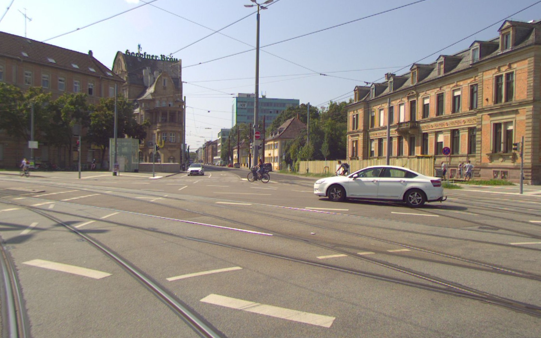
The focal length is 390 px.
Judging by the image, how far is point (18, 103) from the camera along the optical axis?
47.6 meters

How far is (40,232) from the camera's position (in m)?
7.60

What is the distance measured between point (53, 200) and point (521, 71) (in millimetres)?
36190

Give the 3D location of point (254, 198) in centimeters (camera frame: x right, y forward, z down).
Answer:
(-66, 1550, 114)

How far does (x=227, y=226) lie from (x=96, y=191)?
11.3 m

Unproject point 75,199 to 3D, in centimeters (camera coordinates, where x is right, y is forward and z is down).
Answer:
(-736, 1415, 109)

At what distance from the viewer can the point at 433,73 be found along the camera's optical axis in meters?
47.6

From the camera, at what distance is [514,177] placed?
34373mm

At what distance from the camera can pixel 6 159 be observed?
173ft

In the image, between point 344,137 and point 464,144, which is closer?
point 464,144

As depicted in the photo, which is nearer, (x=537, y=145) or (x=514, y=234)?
(x=514, y=234)

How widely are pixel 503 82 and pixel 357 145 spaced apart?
2919 centimetres

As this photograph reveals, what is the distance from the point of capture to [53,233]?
7.44 metres

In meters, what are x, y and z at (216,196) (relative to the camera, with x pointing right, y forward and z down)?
(-2.32, 16.39, 1.13)

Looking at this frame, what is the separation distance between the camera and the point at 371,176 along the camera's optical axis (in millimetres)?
14761

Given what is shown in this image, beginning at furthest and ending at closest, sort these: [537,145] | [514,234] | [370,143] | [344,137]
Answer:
[344,137] > [370,143] > [537,145] > [514,234]

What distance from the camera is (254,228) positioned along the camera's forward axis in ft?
28.5

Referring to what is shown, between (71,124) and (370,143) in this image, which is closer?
(71,124)

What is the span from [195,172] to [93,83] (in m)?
32.1

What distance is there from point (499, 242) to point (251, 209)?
661 centimetres

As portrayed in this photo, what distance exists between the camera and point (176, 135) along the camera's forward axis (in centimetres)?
7820

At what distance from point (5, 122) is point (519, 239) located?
51.9 m

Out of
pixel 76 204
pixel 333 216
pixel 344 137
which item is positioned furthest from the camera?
pixel 344 137
